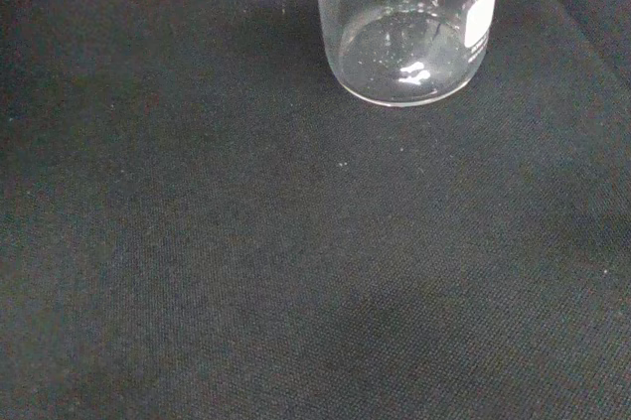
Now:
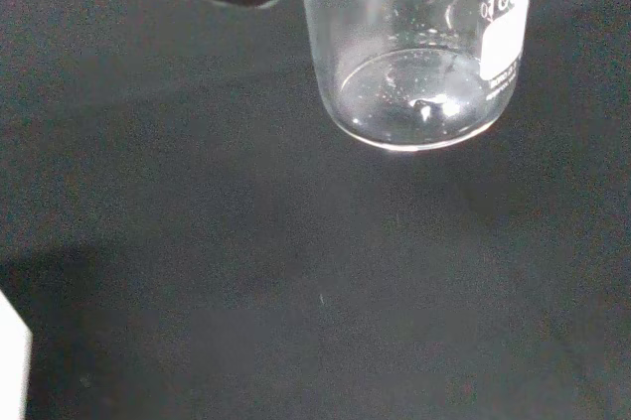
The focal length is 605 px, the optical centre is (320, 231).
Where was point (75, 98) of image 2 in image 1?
out of view
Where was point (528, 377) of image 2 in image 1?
[548, 79]
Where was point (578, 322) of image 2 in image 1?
[617, 19]
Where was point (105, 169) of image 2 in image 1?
out of view
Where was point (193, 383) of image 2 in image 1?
[127, 103]
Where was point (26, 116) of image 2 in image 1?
out of view
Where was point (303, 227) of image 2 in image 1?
out of view
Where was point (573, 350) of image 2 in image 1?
[609, 48]
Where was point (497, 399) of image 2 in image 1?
[506, 104]
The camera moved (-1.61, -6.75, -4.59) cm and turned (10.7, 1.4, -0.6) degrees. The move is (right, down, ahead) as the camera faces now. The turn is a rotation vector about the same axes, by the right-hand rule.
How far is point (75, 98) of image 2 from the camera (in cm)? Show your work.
Same point in image 1: out of view, so can't triangulate
Depth by eye ≈ 41.7 cm
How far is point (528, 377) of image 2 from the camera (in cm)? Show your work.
Same point in image 1: (548, 79)
Lens distortion: small
Without the rotation = (548, 79) rotated by (-10.7, -1.4, 0.6) degrees = (526, 198)
Shift in y = 198 − 377 = -179 px
Pixels from centre = 198 − 231 = -33 px
Depth = (focal length × move down − pixels from centre × move ahead) ÷ shift = (605 × (-6.75) − (-33) × (-4.59)) ÷ (-179) = (-4083.75 − 151.47) ÷ (-179) = -4235.22 ÷ (-179) = 23.7 cm
